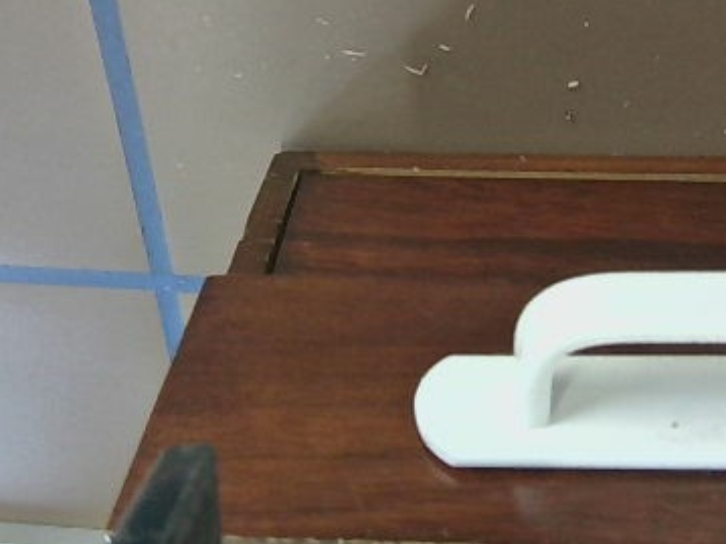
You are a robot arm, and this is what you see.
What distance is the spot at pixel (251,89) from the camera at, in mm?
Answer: 351 mm
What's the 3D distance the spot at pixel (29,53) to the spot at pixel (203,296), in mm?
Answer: 163 mm
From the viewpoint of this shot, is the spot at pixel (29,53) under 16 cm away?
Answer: no
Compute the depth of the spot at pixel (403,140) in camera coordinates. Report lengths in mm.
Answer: 357 mm
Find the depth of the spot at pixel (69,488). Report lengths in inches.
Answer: 20.8 in
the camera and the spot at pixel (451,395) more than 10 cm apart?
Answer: yes
